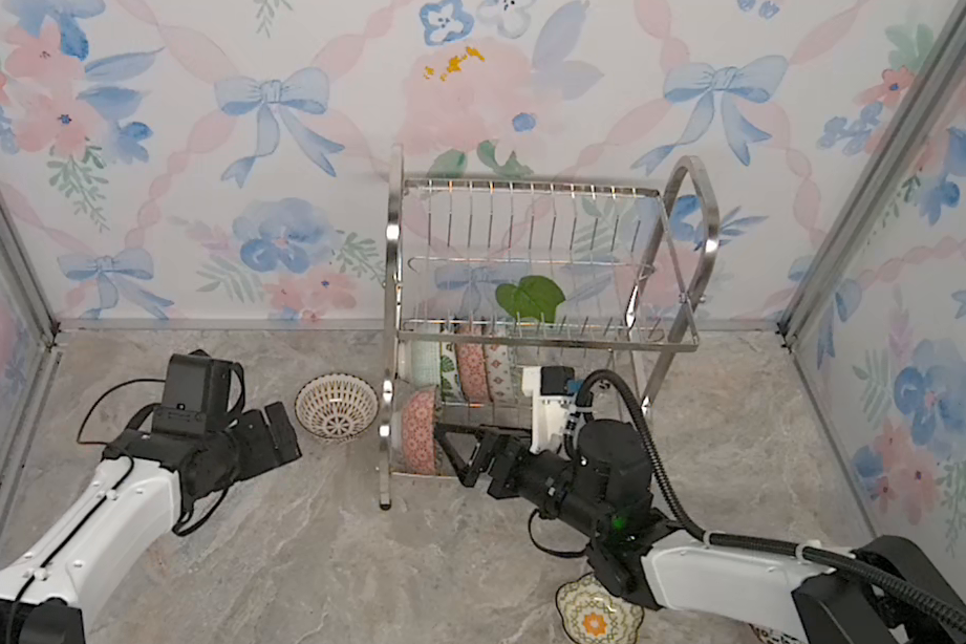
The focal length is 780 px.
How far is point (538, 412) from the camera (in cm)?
80.7
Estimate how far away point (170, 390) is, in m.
0.707
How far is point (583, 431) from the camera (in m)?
0.726
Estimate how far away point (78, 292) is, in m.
1.226
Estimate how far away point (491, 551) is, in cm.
98.9
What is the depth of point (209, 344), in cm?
121.3
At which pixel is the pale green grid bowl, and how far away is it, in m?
(426, 353), 1.017 m
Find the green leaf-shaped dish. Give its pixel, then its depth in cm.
(536, 298), 87.4 cm
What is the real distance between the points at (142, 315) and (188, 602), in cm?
51.6
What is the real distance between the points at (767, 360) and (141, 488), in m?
0.992
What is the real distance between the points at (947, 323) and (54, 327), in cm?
124.2
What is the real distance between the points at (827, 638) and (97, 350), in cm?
104.0
